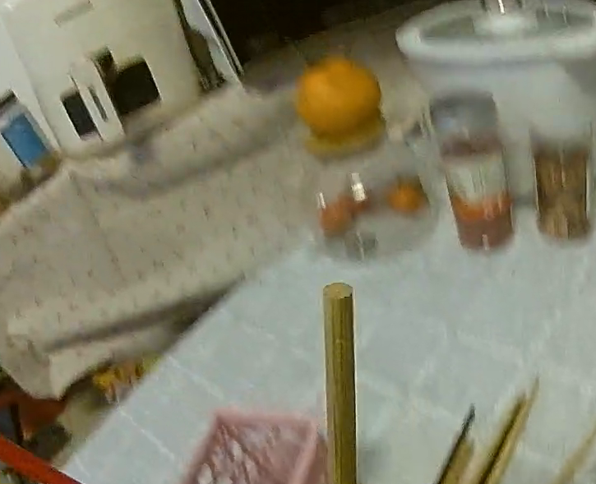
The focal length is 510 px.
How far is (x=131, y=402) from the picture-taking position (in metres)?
0.482

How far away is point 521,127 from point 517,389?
239 millimetres

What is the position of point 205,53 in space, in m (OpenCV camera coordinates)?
(-0.138, -0.288, 0.716)

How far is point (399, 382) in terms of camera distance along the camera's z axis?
1.250 feet

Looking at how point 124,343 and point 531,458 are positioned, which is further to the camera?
point 124,343

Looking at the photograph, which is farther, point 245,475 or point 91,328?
point 91,328

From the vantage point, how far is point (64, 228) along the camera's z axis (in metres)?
0.699

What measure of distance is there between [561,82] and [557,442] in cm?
31.1

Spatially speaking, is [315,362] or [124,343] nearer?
[315,362]

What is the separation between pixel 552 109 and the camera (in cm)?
41.2

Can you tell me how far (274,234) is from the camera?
0.746 m

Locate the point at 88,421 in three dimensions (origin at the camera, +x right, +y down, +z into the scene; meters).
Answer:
(-0.417, 0.326, 0.884)

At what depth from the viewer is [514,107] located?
42.2cm

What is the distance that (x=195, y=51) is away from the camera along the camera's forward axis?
70.4 cm

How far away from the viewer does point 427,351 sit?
0.396 metres

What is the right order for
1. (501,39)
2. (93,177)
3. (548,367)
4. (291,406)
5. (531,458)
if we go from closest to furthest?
1. (531,458)
2. (548,367)
3. (291,406)
4. (501,39)
5. (93,177)

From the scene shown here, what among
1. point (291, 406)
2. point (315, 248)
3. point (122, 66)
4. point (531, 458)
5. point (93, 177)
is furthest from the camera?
point (93, 177)

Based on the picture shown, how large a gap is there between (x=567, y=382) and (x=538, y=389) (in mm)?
24

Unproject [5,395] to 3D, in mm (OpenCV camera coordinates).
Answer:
(-567, 252, 821)

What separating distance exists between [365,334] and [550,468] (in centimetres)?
20.1

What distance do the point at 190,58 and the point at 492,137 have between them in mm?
466

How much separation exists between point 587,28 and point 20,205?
747 mm

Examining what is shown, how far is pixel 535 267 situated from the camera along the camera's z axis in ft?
1.396
